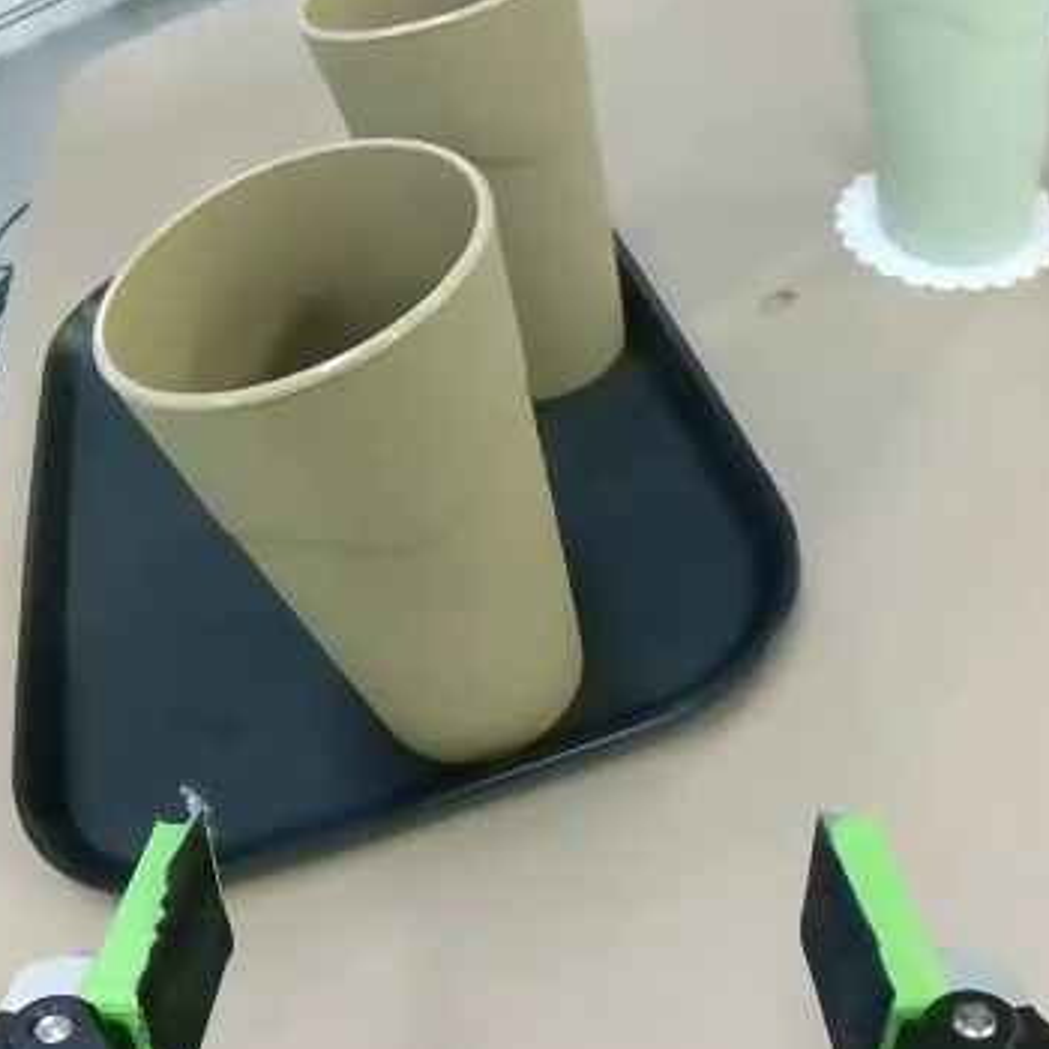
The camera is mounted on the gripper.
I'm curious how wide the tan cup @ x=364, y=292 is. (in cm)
around 7.3cm
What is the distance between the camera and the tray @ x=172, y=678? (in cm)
around 35.9cm
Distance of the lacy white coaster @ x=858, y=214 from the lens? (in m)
around 0.429m
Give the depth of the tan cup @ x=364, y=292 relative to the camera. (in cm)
around 26.2cm
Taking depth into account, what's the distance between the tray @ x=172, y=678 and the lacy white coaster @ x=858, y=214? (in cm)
around 33.1cm
